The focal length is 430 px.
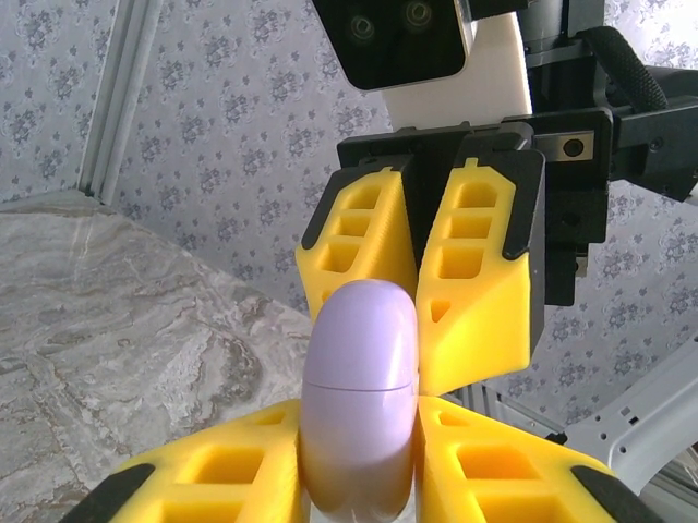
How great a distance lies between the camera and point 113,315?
495mm

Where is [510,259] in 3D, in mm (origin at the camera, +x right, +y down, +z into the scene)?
(37, 0, 96)

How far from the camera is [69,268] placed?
20.73 inches

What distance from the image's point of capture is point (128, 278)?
1.846 feet

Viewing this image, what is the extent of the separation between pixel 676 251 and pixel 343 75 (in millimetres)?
546

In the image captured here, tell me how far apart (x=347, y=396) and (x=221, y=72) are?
702 millimetres

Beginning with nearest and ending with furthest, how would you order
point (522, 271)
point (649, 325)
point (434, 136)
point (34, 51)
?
point (522, 271)
point (434, 136)
point (34, 51)
point (649, 325)

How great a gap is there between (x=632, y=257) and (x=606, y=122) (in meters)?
0.601

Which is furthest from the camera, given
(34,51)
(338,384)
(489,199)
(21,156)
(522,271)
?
(21,156)

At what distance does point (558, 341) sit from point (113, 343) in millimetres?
637

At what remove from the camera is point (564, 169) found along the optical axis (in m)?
0.138

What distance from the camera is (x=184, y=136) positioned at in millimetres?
709

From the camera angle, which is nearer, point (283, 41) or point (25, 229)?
point (25, 229)

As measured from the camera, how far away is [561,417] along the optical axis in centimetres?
72.7

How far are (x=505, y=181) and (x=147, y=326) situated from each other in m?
0.490

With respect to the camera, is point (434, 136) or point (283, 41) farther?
point (283, 41)

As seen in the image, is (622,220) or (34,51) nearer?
(34,51)

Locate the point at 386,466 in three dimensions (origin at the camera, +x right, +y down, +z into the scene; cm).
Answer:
(0.6, 3.3, 6.8)

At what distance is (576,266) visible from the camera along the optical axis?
15.1 cm

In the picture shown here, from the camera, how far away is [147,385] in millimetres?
436

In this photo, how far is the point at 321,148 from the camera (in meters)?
0.669

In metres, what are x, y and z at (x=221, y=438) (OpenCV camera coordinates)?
(-0.020, 0.029, 0.069)

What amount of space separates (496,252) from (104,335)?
1.571 ft
